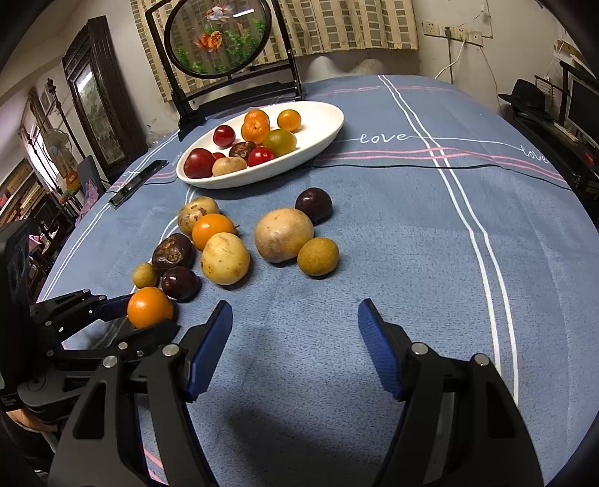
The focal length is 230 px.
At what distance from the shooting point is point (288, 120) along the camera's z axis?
310 mm

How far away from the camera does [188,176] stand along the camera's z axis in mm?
249

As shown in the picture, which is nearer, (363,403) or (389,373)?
(389,373)

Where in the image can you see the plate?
(321, 138)

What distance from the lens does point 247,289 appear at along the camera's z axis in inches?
6.55

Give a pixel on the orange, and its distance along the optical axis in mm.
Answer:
(150, 307), 140 mm

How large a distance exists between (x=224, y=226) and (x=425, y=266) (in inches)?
6.23

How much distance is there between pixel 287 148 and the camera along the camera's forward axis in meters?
0.26

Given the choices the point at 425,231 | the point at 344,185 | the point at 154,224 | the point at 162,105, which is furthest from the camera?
the point at 162,105

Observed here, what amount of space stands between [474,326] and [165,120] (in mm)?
1796

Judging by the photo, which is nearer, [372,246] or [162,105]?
[372,246]

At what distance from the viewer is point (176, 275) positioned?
159mm

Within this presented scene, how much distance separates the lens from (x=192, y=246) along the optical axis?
0.653 ft

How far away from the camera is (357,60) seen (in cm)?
82.6

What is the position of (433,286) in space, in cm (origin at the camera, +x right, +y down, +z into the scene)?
(8.8, 2.7, 12.8)

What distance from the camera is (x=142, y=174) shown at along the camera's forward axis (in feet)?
1.36

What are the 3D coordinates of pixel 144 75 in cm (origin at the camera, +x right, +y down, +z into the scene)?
(-101.5, -112.7, 95.8)

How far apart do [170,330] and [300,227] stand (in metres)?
0.12

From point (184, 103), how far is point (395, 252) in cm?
68.8
